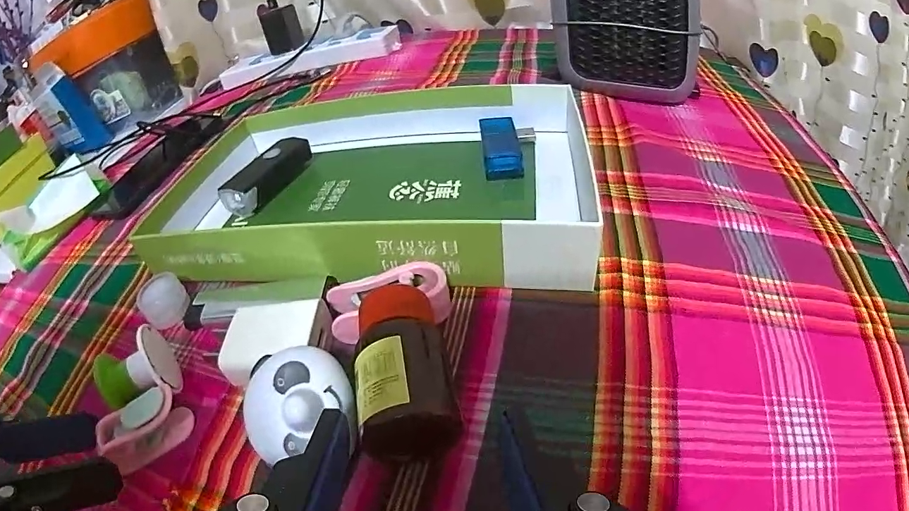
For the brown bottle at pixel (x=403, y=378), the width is 0.028 meters.
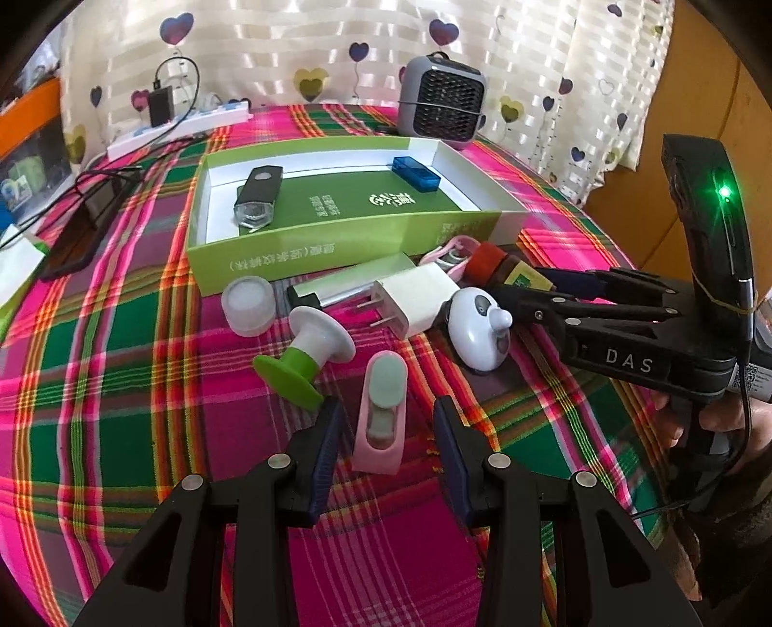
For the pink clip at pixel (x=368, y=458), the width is 0.017 meters.
